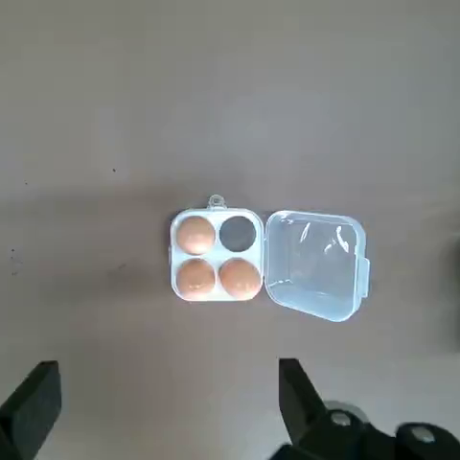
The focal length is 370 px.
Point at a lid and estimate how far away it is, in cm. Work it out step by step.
Pixel: (316, 264)
Endpoints: (311, 313), (320, 214)
Apparent size = sqrt((320 - 311)^2 + (313 - 214)^2) = 99 px
Real size: about 10.0 cm
Distance = focal length * real size / apparent size = 370 * 10.0 / 99 = 37.4 cm
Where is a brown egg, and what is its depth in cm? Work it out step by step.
Pixel: (240, 277)
Endpoints: (225, 263), (256, 294)
Apparent size = sqrt((256 - 225)^2 + (294 - 263)^2) = 44 px
Real size: about 4.7 cm
Distance = focal length * real size / apparent size = 370 * 4.7 / 44 = 39.5 cm
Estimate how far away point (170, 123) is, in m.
0.415
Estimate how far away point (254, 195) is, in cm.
43.0
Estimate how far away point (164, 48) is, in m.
0.402
